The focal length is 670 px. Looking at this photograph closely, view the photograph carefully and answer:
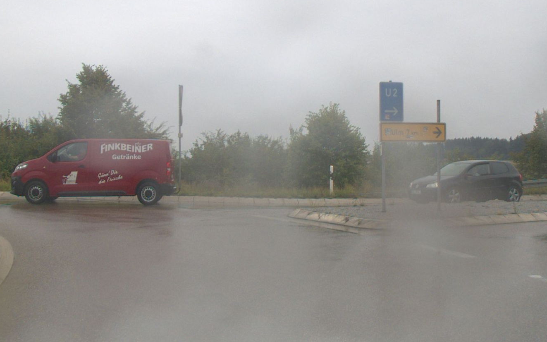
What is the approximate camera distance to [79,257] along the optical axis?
9.53m

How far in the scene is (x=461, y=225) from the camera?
47.5 feet

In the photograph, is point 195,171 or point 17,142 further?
point 17,142

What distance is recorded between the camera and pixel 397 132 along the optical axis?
15939 millimetres

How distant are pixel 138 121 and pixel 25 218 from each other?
16.3 m

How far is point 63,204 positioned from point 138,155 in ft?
8.34

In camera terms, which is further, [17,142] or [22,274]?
[17,142]

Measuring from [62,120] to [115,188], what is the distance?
12.2 metres

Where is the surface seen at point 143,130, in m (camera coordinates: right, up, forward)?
(-6.10, 1.80, 31.16)

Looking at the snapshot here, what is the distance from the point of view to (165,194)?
1995 cm

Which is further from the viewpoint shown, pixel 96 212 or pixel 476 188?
pixel 96 212

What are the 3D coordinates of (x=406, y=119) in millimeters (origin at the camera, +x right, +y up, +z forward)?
(3201, 1192, 16104)

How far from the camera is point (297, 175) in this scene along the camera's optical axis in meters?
32.1

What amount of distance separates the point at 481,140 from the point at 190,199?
10.2m

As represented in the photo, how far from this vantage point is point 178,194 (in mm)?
20298

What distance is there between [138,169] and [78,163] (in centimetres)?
173

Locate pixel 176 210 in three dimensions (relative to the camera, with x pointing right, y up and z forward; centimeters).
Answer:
(-260, -101, 1783)

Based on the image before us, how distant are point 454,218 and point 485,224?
75 centimetres

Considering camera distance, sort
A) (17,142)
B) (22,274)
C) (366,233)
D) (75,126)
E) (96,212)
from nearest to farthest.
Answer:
(22,274) < (366,233) < (96,212) < (75,126) < (17,142)

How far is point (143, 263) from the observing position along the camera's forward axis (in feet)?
29.3

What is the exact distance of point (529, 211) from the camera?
16.2 metres

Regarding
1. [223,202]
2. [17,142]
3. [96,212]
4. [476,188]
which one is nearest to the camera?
[476,188]

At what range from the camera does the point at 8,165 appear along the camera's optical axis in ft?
98.1
